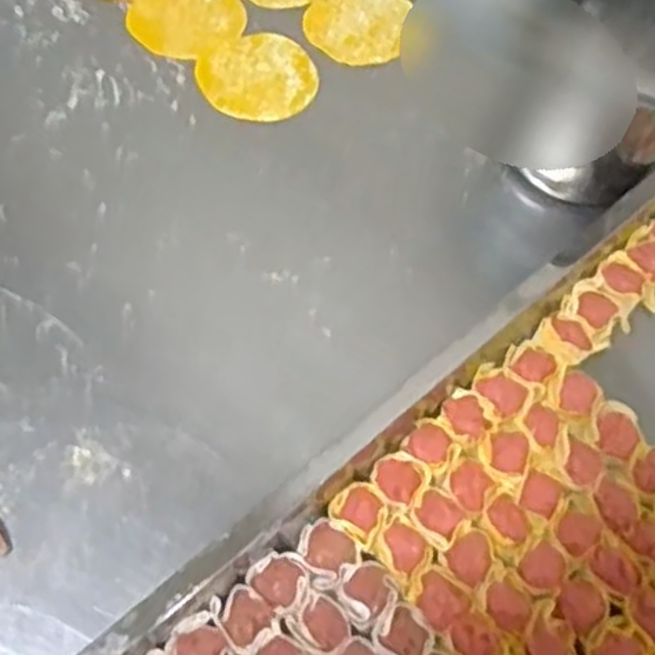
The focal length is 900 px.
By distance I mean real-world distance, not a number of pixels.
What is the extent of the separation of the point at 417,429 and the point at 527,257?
163 mm

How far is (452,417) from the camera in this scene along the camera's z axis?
550 mm

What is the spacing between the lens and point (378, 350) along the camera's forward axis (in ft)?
1.940

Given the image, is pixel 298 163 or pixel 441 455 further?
pixel 298 163

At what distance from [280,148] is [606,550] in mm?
337

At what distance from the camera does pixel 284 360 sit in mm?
582

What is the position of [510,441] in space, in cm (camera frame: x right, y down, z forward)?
(10.6, 6.6, 54.6)

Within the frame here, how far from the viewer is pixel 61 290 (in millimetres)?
584

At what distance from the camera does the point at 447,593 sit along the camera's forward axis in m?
0.506

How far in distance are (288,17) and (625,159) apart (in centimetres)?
27.4

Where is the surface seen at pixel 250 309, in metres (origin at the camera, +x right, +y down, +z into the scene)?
(-0.051, -0.012, 0.593)

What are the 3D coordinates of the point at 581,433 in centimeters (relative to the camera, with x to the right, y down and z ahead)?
(14.8, 6.2, 55.3)

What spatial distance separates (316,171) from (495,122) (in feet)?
0.454

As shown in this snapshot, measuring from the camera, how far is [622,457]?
54.6cm

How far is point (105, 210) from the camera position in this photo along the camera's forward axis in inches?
24.02

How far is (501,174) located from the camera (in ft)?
2.159

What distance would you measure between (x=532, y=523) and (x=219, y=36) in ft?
1.357

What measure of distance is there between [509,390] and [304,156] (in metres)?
0.222

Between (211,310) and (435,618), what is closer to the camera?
(435,618)

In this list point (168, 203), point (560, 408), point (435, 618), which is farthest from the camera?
point (168, 203)

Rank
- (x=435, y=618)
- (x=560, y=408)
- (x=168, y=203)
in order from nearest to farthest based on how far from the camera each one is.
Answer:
(x=435, y=618) → (x=560, y=408) → (x=168, y=203)

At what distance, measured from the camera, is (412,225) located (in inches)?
24.93
